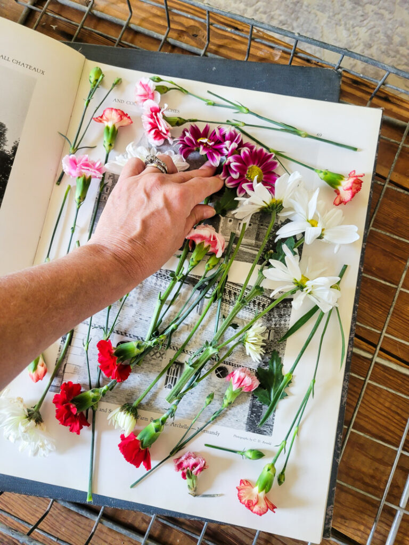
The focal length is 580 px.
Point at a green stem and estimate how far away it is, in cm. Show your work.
Pixel: (55, 369)
Edge pixels: (35, 411), (73, 330)
Size in the image = √((73 - 35)² + (411 - 330)²) = 89 px
Real size ≈ 6.9 cm
Distance = focal length · real size / size in the image = 580 · 6.9 / 89 = 45.0 cm
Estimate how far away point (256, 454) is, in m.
0.42
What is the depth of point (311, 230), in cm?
41.8
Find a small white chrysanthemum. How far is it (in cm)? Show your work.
Pixel: (142, 157)
Edge pixels: (105, 164), (181, 157)
Size in the image = √((181 - 105)² + (164 - 157)²) = 76 px
Real size ≈ 6.0 cm
Distance = focal length · real size / size in the image = 580 · 6.0 / 76 = 45.8 cm
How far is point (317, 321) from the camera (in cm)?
43.3
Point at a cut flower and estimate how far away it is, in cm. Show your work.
Pixel: (302, 281)
Edge pixels: (270, 263), (337, 299)
Size in the image = √((337 - 270)² + (299 - 263)²) = 76 px
Real size ≈ 5.4 cm
Distance = focal length · real size / size in the image = 580 · 5.4 / 76 = 41.2 cm
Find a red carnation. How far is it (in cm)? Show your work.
Pixel: (69, 407)
Edge pixels: (63, 382), (76, 434)
Size in the image = √((76 - 63)² + (434 - 382)²) = 54 px
Real size ≈ 3.9 cm
Distance = focal length · real size / size in the image = 580 · 3.9 / 54 = 41.9 cm
